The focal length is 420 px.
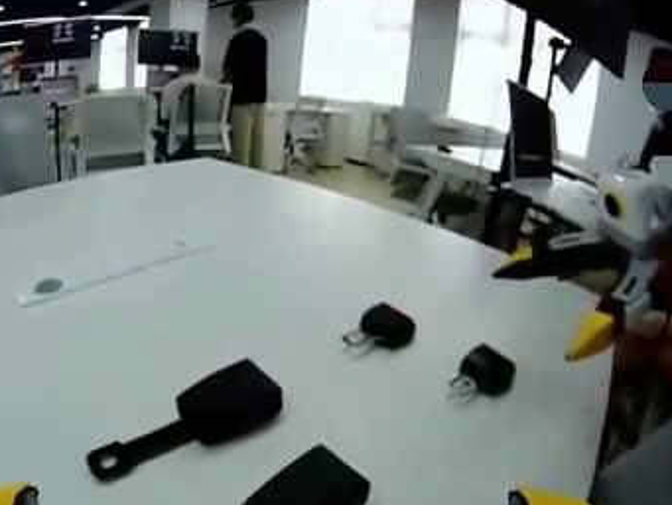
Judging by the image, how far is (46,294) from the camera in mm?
419

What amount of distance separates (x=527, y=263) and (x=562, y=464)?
0.618 feet

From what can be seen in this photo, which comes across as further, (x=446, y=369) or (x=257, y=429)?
(x=446, y=369)

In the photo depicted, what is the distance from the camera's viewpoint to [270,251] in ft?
2.022

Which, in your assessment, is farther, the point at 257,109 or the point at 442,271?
the point at 257,109

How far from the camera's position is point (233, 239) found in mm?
643

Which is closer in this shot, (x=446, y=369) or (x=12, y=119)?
(x=446, y=369)

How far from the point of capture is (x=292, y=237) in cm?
68.0

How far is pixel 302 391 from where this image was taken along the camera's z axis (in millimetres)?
347

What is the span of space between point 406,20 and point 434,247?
178.56 inches

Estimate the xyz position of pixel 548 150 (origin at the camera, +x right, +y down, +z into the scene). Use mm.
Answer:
(580, -280, 1001)

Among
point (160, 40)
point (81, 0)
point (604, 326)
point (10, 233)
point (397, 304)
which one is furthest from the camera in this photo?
point (81, 0)

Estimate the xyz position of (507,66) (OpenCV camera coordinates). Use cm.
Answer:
(185.7, -196.4, 382.9)

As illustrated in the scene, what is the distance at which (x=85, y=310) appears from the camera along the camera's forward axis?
0.403 metres

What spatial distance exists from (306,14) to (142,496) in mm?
5868

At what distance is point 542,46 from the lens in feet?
10.362

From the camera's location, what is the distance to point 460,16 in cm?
394.6

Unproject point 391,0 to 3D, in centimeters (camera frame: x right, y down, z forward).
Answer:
(77.3, -302.4, 435.2)

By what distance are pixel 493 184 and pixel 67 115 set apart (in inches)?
118.22

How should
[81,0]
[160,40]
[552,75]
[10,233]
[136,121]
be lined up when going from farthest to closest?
[81,0], [160,40], [136,121], [552,75], [10,233]

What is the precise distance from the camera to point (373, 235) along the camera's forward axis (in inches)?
29.20

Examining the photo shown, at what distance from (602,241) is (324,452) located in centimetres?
32.0

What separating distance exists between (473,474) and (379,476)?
3.10 inches
